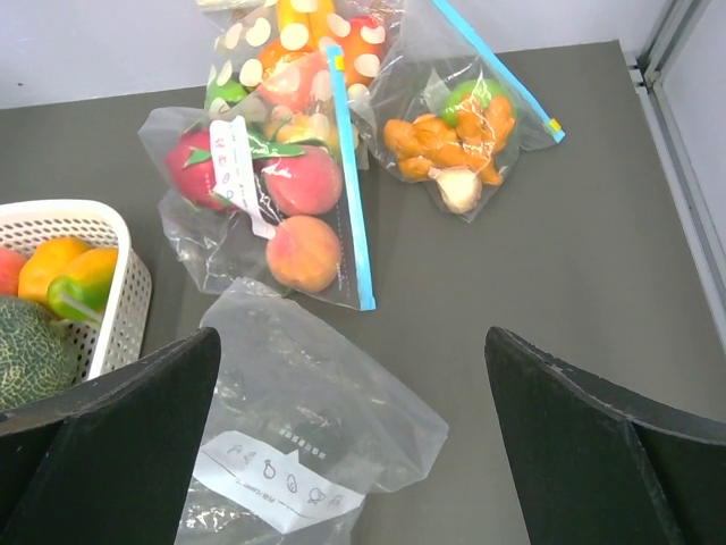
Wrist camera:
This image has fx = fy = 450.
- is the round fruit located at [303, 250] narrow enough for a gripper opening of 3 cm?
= no
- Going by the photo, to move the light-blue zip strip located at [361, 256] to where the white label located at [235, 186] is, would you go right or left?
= left
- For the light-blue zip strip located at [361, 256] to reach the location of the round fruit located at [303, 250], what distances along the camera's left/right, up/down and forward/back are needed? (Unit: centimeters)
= 5.3 to the left, 0.4 up, 3.0 back
